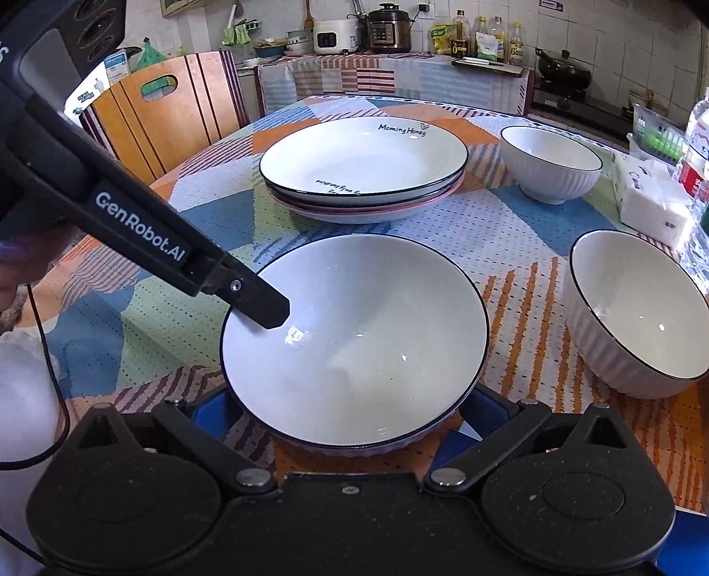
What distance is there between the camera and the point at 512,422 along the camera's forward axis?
76mm

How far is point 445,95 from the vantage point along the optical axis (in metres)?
1.121

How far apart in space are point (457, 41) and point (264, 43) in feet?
3.741

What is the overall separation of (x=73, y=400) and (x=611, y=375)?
0.363 m

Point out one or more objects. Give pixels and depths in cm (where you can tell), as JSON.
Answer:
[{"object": "tissue pack", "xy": [652, 199]}, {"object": "wooden chair", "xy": [163, 115], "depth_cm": 57.3}]

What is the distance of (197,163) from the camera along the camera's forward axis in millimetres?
464

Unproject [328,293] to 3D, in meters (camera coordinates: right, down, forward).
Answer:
(-0.011, -0.007, 0.169)

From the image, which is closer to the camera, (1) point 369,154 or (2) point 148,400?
(2) point 148,400

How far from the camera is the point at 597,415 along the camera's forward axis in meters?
0.070

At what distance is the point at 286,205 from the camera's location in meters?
0.265

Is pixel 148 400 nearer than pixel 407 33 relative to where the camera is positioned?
Yes

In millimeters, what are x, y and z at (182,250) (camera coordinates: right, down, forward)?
(-49, -17, 87)

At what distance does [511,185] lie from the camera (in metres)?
0.327

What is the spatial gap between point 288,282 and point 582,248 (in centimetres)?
17.9

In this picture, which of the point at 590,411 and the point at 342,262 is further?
the point at 342,262

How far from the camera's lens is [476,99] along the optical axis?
107.0cm

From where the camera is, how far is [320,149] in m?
0.348

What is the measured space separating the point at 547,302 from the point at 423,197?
0.402 ft
